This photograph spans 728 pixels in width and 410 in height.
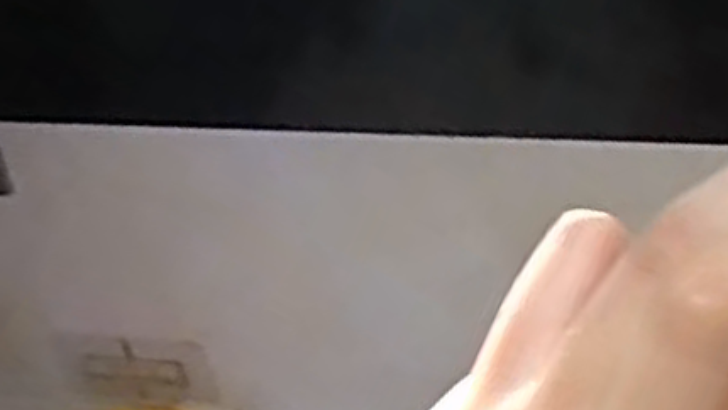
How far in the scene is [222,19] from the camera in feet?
1.57

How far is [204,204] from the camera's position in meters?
1.00

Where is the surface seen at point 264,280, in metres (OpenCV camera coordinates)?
(-0.083, 0.065, 1.048)

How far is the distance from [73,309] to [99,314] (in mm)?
22

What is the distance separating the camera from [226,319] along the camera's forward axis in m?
1.07

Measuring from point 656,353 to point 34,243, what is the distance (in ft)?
3.11

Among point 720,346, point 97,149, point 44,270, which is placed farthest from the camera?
point 44,270

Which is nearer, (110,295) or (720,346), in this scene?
(720,346)

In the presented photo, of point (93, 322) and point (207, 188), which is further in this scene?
point (93, 322)

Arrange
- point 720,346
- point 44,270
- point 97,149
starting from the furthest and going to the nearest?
point 44,270
point 97,149
point 720,346

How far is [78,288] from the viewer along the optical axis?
1084mm

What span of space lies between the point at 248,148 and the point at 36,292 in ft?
0.85

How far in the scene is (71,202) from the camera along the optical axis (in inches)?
40.03

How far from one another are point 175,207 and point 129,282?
107 mm

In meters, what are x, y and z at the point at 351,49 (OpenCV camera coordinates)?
(-0.004, -0.064, 0.512)

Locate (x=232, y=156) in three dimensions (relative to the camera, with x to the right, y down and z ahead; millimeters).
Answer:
(-100, -37, 969)

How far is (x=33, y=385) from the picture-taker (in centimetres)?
117.5

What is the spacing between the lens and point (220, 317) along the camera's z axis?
106.9 cm

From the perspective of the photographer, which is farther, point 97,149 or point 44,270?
point 44,270

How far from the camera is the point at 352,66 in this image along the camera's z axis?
1.693 feet

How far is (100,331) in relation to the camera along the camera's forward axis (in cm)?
110.9

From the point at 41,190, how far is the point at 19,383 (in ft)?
0.82
